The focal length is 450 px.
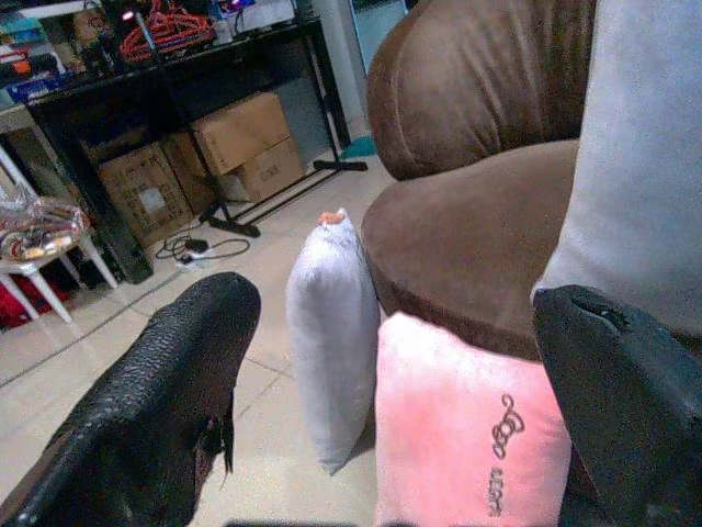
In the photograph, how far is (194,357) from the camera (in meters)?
0.070

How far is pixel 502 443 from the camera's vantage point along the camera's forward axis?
0.449 metres

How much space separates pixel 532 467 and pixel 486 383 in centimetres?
8.8

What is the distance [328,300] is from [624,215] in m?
0.429

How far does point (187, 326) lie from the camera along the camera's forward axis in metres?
0.073

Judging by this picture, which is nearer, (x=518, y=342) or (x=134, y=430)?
(x=134, y=430)

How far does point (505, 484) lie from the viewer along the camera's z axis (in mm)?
454

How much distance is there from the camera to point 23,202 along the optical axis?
147.2cm

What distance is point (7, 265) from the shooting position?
1516 millimetres

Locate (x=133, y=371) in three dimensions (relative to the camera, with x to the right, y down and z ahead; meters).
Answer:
(-0.031, 0.015, 0.063)

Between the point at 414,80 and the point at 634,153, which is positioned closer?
the point at 634,153

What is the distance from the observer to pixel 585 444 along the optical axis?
0.276 feet

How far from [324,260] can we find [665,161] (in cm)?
46.6

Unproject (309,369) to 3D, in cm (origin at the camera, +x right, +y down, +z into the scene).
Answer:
(-7.8, 17.7, 74.9)

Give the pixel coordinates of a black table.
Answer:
(165, 65)

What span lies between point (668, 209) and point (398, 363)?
0.346 m

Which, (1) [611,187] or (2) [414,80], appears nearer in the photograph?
(1) [611,187]

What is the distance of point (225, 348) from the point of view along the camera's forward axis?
0.268 ft
